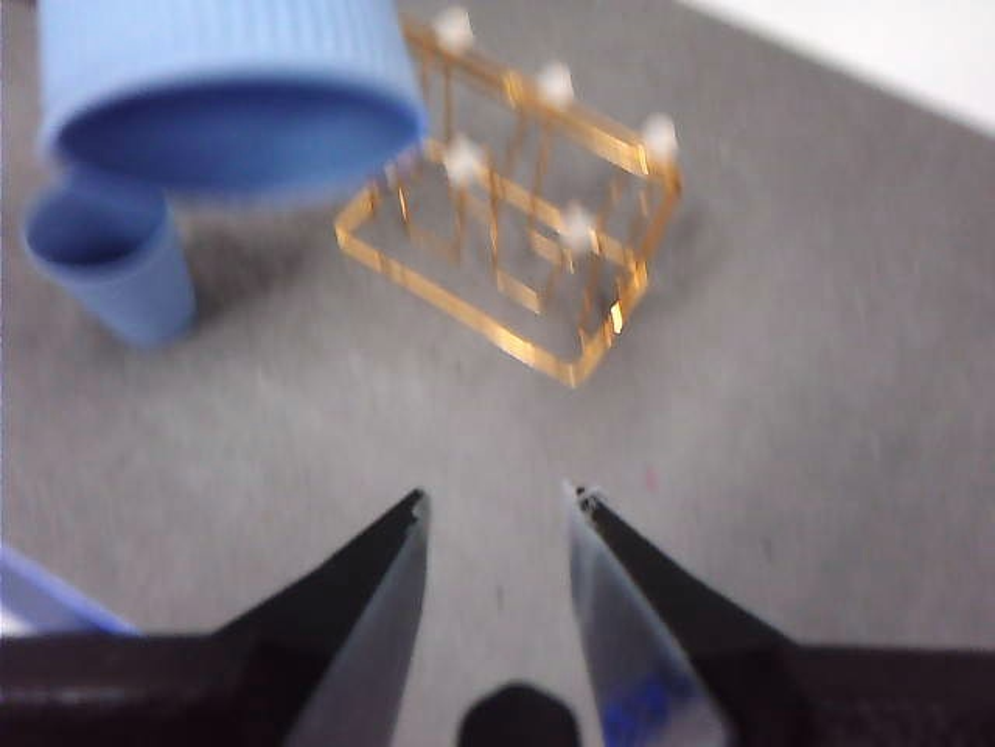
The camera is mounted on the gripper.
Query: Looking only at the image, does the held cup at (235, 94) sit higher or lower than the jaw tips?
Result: In the image, the held cup at (235, 94) appears higher than the jaw tips.
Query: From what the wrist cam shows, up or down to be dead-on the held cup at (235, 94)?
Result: To point right at the held cup at (235, 94), the image-frame shift for the gripper is up.
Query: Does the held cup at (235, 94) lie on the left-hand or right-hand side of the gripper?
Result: The lateral correction needed for the held cup at (235, 94) is to the left.
